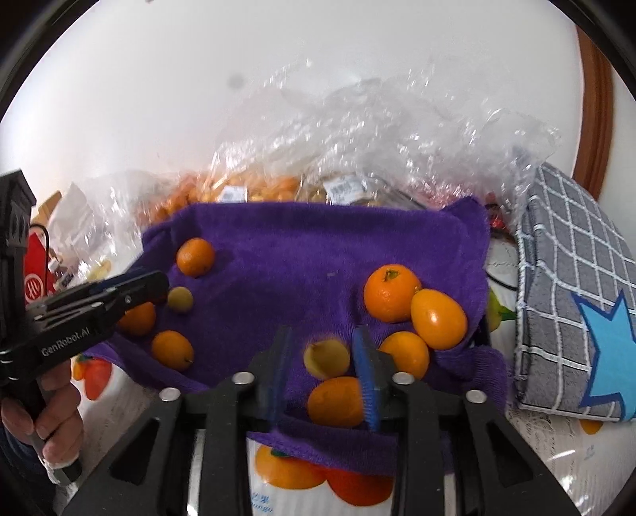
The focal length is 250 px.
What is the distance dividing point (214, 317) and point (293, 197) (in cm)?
17.9

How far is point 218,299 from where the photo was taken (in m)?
0.208

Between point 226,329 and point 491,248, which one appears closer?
point 226,329

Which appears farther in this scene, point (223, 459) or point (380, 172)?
point (380, 172)

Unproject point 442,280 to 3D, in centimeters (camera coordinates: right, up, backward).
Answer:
(10.4, -0.9, -19.5)

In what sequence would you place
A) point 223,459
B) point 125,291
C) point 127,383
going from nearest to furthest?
point 223,459, point 125,291, point 127,383

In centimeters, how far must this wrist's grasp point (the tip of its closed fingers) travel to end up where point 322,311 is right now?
5.9

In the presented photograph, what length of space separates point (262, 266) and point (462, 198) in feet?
0.718

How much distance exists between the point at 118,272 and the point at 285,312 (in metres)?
0.276

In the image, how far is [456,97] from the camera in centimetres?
15.9

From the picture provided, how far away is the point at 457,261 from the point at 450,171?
11.4 centimetres

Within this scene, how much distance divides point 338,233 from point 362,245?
3.1 centimetres

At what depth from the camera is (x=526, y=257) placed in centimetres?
16.9

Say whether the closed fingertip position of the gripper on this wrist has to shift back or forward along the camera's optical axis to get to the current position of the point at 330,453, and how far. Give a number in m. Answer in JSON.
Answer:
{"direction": "back", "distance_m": 0.034}

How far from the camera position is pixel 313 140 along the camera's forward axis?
30.8 cm

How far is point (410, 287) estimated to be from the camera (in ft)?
0.518

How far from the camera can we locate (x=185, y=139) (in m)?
0.370

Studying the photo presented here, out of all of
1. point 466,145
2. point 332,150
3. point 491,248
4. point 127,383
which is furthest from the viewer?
point 332,150

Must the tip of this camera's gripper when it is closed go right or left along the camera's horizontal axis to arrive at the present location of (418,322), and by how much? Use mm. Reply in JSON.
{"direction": "right", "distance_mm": 58}

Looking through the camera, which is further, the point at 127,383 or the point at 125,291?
the point at 127,383

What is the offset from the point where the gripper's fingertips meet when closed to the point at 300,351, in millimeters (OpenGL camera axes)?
(-17, -21, -35)

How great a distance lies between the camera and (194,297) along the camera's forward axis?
21.1 centimetres

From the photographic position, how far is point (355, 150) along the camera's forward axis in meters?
0.281

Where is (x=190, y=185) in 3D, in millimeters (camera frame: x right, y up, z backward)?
(-231, 147, -365)

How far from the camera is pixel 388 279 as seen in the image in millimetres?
163

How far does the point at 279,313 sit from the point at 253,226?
0.129 meters

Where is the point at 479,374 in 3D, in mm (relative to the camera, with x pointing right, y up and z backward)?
(91, -61, -112)
